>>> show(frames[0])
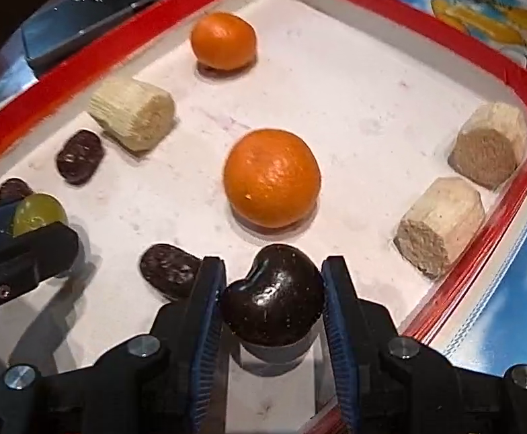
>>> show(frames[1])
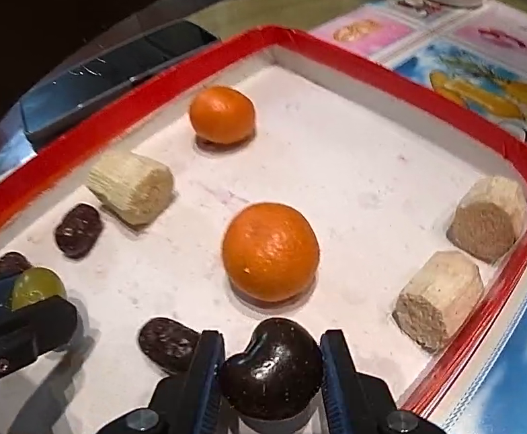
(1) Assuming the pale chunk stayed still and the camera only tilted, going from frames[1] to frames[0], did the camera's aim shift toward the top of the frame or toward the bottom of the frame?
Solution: Toward the bottom of the frame.
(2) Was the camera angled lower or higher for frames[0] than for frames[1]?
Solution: Lower.
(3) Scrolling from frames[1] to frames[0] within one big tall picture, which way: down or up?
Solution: Down.
